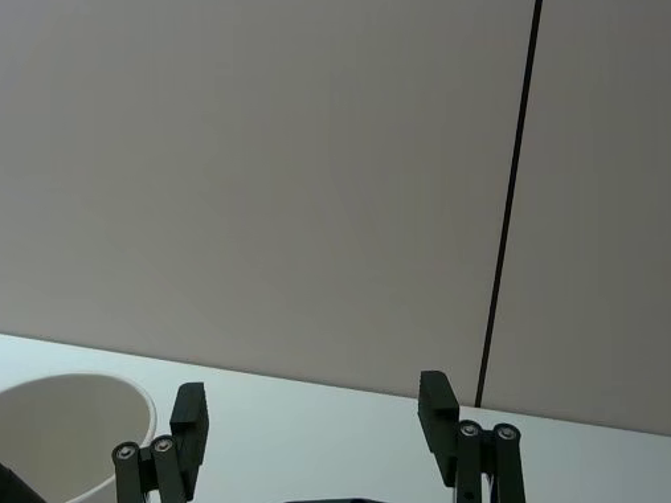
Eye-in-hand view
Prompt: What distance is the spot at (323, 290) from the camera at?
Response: ~418 millimeters

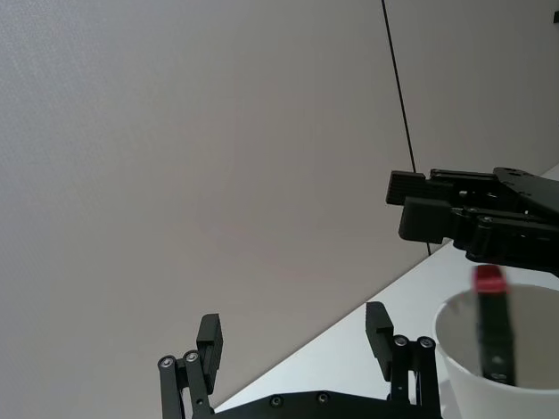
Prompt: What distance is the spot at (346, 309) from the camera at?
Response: ~438 millimeters

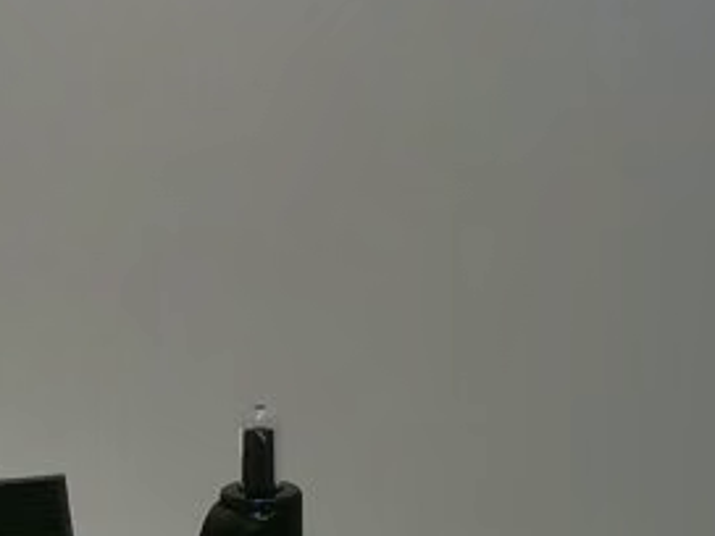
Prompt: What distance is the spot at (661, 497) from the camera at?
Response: ~358 millimeters

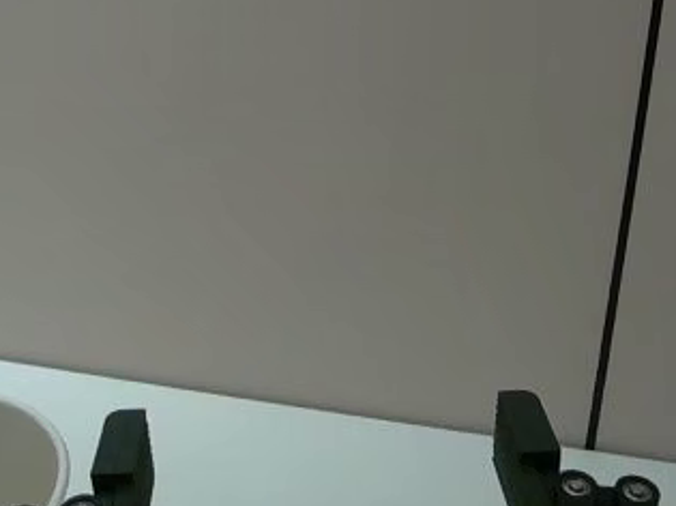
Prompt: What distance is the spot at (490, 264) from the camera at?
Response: ~403 millimeters

